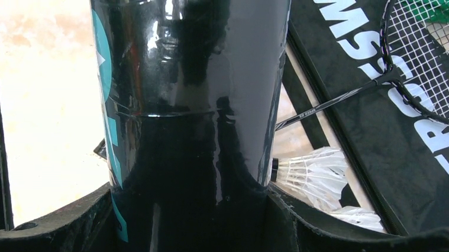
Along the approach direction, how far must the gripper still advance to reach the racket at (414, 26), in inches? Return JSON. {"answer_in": 9.0}
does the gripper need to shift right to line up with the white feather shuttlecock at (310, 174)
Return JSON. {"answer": true}
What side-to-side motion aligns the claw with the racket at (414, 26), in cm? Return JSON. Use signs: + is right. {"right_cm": 26.9}
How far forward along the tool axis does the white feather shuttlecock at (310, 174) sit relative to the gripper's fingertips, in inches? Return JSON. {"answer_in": 2.3}
